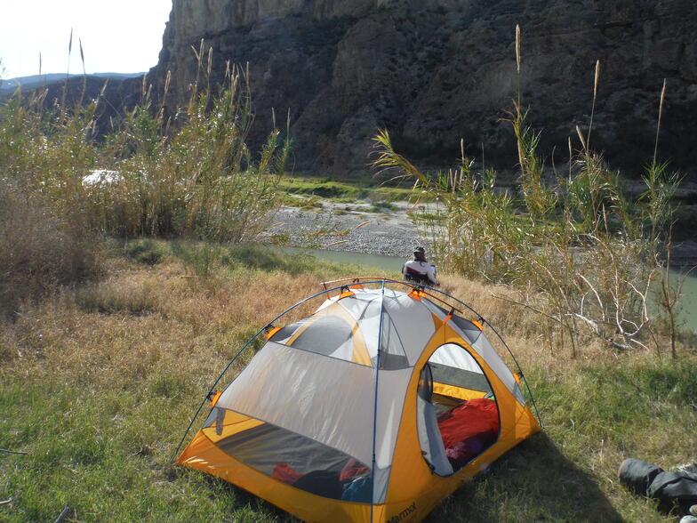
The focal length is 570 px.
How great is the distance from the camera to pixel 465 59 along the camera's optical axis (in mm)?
35844

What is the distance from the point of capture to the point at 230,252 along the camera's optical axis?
929 centimetres

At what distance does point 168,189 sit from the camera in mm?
10039

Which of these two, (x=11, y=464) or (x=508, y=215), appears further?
(x=508, y=215)

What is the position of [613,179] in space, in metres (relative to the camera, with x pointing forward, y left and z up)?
(6.24, -2.92, 0.91)

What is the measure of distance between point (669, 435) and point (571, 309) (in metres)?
1.81

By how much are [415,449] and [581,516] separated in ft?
3.36

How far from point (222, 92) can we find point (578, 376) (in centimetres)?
868

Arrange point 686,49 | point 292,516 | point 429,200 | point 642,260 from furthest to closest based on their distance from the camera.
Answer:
1. point 686,49
2. point 429,200
3. point 642,260
4. point 292,516

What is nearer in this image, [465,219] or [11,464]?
[11,464]

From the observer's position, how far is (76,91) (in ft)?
160

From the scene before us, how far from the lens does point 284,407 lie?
3.56m

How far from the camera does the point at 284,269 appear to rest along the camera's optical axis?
8852 millimetres

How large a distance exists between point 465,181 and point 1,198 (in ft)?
19.9

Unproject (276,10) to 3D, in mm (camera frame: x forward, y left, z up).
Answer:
(47156, 6031, 20905)

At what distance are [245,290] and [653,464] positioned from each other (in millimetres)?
4880

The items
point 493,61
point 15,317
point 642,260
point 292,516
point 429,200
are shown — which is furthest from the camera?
point 493,61

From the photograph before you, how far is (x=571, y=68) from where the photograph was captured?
1226 inches

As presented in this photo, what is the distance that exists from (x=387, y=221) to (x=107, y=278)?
581 inches

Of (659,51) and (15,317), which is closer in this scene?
(15,317)

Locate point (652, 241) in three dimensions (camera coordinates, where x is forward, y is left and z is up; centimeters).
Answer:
(654, -351, 23)

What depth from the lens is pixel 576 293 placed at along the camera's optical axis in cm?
664

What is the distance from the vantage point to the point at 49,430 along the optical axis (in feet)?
12.1
